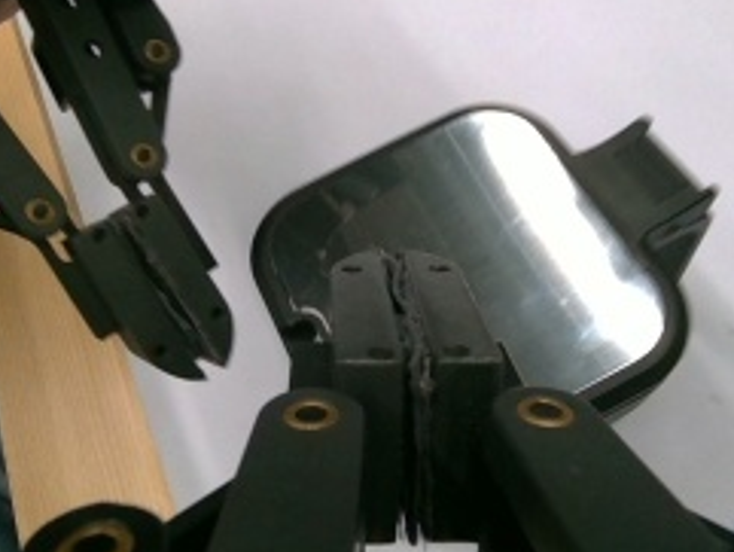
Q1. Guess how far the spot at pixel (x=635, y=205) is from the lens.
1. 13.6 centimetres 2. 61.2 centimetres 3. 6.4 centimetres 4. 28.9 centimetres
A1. 1

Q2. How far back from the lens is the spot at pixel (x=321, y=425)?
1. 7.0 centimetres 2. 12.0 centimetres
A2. 1

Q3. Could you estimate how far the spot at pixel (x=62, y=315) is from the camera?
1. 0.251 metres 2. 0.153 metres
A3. 1

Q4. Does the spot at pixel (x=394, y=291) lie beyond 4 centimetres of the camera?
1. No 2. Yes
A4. 2

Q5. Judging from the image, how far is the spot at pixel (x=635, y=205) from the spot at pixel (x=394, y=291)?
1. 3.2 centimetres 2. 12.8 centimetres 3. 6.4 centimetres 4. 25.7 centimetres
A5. 3

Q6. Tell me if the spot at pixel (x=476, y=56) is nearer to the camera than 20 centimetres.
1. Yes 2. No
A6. 2

